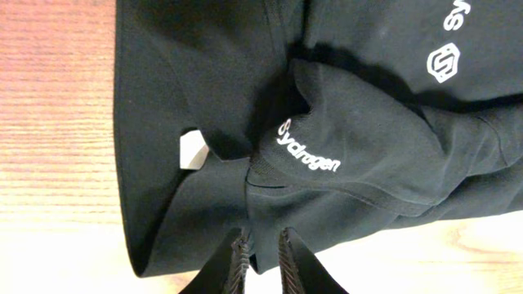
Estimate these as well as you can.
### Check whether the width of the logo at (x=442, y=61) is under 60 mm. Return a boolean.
true

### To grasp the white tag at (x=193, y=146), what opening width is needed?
About 18 mm, judging by the image.

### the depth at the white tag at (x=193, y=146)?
Its depth is about 173 mm.

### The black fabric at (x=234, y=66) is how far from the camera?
Close to 151 mm.

